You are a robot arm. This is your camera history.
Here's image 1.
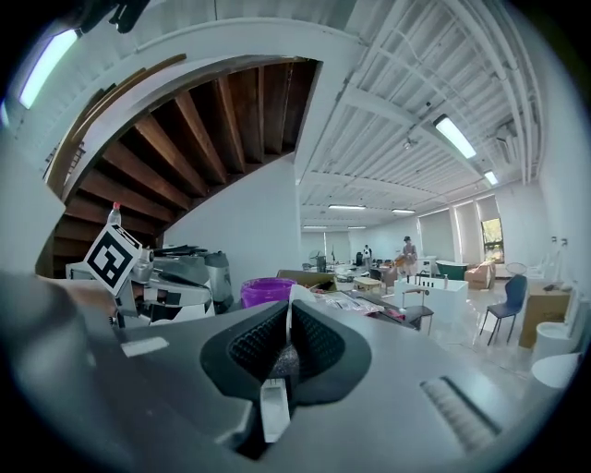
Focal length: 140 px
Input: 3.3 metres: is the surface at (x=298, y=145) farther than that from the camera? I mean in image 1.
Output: No
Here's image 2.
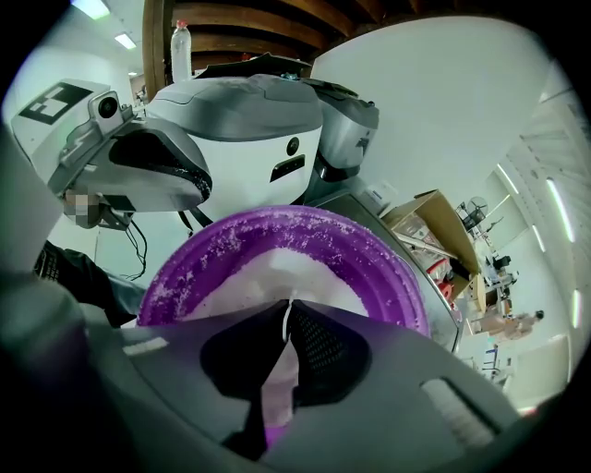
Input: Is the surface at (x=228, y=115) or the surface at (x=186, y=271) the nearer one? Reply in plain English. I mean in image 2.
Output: The nearer one is the surface at (x=186, y=271).
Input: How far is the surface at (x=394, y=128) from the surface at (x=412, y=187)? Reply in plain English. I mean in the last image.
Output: The distance is about 0.47 metres.
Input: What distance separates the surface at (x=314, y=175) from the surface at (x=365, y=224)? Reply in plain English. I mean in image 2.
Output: Around 0.57 metres.
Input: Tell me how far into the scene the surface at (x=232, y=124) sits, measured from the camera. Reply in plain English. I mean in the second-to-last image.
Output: The depth is 0.91 metres.
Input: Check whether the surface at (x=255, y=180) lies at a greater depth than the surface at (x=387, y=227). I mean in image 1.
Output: No
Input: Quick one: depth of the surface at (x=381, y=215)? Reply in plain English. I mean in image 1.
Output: It's 4.02 metres away.
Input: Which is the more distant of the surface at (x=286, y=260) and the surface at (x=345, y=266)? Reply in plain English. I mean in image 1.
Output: It's the surface at (x=345, y=266).
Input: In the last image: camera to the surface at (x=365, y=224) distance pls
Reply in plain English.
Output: Close to 0.33 metres.
